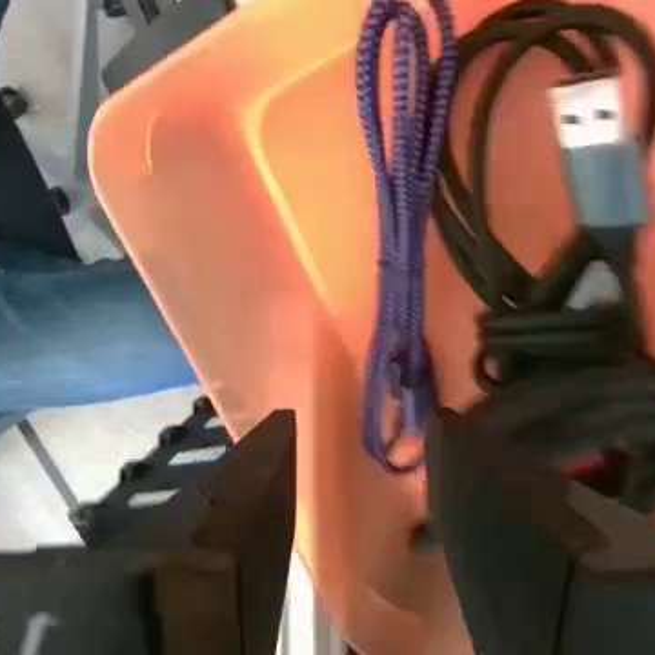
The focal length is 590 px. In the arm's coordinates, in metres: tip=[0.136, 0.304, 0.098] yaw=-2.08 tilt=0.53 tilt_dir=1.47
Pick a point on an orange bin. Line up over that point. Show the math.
Orange bin: pixel (231, 170)
Where the gripper would land: (457, 284)
Error right in the image ≈ -0.078 m
Error up in the image ≈ 0.016 m
Image right, in the arm's axes = (cos(yaw), sin(yaw)) = (cos(-2.08), sin(-2.08)) = (-0.487, -0.873)
Image up, in the arm's axes = (-sin(yaw), cos(yaw)) = (0.873, -0.487)
Move = error right · image right + error up · image up = -0.078 · (-0.487, -0.873) + 0.016 · (0.873, -0.487) = (0.052, 0.060) m
New position = tip + move = (0.136, 0.304) + (0.052, 0.060) = (0.188, 0.364) m
Length of the move = √(0.052² + 0.060²) = 0.079 m
Lined up before the move (within 0.02 m)? 0.079 ≥ 0.02, so no
